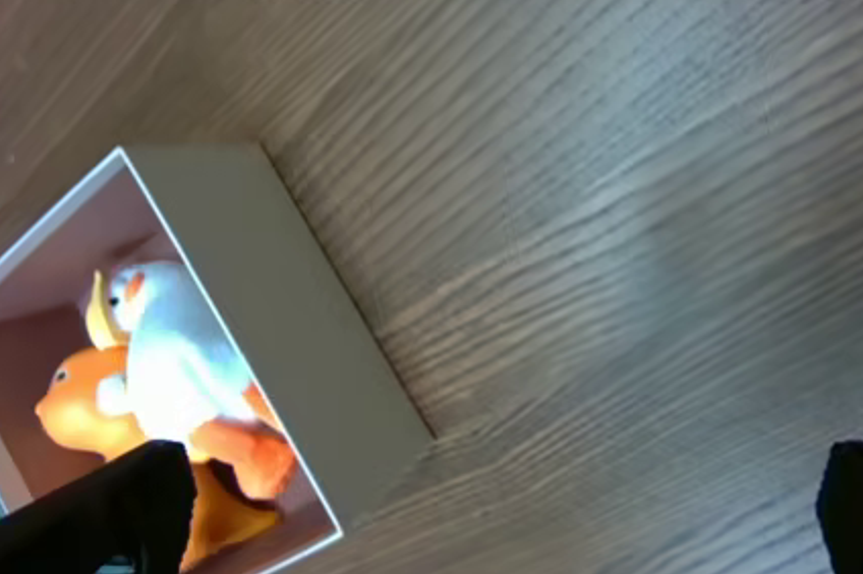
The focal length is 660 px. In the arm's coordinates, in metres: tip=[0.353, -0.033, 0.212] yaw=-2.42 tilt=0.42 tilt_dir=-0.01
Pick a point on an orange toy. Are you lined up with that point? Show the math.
Orange toy: pixel (80, 426)
Where the gripper would land: (651, 244)
Offset right in the picture ≈ -0.292 m
Offset up in the picture ≈ -0.108 m
Picture right, in the arm's axes = (cos(yaw), sin(yaw)) = (cos(-2.42), sin(-2.42)) = (-0.751, -0.661)
Picture up, in the arm's axes = (-sin(yaw), cos(yaw)) = (0.661, -0.751)
Move = offset right * picture right + offset up * picture up = -0.292 * (-0.751, -0.661) + (-0.108) * (0.661, -0.751) = (0.148, 0.274) m
New position = tip + move = (0.353, -0.033) + (0.148, 0.274) = (0.501, 0.241) m
Length of the move = sqrt(0.148^2 + 0.274^2) = 0.311 m
Lined up (within 0.02 m)? 0.311 >= 0.02, so no
